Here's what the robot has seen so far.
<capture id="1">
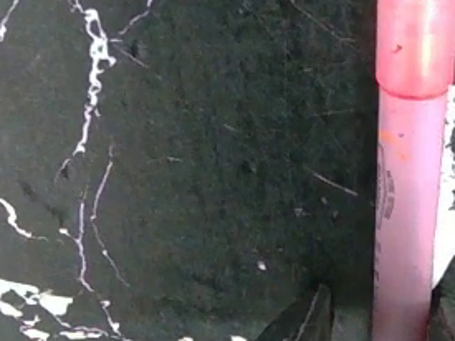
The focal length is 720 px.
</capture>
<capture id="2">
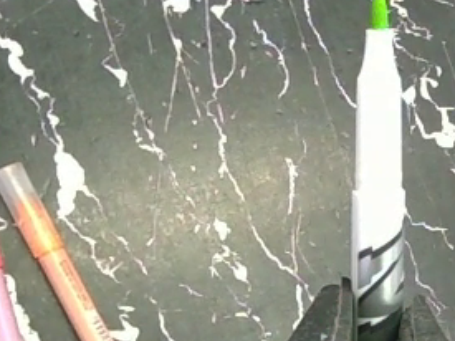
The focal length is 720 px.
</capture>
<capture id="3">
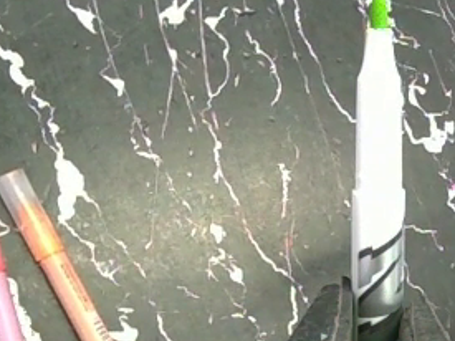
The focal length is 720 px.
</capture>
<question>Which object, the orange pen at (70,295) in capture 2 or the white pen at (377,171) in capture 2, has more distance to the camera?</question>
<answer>the orange pen</answer>
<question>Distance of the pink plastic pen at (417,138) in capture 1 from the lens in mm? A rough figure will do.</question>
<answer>~112 millimeters</answer>
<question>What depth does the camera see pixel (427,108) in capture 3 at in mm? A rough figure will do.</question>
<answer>~390 millimeters</answer>
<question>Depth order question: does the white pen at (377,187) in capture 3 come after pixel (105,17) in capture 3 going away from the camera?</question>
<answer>no</answer>
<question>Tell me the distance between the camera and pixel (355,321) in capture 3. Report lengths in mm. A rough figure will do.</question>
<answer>~118 millimeters</answer>
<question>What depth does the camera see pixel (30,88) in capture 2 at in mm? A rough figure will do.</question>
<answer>~332 millimeters</answer>
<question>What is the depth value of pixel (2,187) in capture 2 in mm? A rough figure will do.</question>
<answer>~315 millimeters</answer>
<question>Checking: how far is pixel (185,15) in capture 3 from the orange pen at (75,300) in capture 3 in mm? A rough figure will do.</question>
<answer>~147 millimeters</answer>
